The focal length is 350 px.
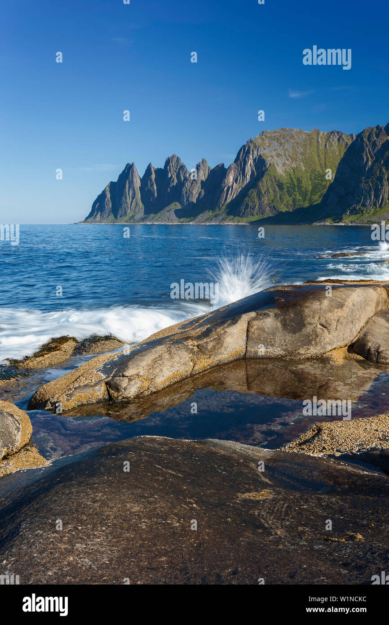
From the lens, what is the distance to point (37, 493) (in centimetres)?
453

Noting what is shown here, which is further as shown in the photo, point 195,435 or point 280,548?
point 195,435

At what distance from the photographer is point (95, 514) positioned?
13.0 ft

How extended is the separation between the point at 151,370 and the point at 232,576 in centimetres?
685

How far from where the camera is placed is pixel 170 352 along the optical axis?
10.4 m

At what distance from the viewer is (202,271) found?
37688 millimetres

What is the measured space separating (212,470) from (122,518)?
1.79 metres

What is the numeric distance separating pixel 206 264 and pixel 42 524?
133 ft

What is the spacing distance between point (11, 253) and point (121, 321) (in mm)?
46885

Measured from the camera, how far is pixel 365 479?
5.23 metres

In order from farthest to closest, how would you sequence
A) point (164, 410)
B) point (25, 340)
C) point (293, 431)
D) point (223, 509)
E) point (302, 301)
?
point (25, 340) > point (302, 301) > point (164, 410) > point (293, 431) > point (223, 509)

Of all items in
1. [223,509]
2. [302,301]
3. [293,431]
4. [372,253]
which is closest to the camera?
[223,509]

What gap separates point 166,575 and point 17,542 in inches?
63.8

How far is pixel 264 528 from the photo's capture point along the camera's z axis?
3.98 meters

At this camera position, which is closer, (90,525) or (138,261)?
(90,525)

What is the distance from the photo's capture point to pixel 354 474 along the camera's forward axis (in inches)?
214

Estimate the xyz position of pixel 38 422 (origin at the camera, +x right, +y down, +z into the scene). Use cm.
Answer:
(-376, 265, 835)

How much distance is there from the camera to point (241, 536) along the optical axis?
3.76 metres

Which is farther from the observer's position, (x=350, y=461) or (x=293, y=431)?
(x=293, y=431)

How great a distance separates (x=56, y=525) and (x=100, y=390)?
557 cm

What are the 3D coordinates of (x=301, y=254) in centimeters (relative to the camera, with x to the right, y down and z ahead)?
(1522, -830, 4947)

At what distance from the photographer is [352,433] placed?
6.85 metres

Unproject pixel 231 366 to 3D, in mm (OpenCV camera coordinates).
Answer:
(1194, 1743, 11164)
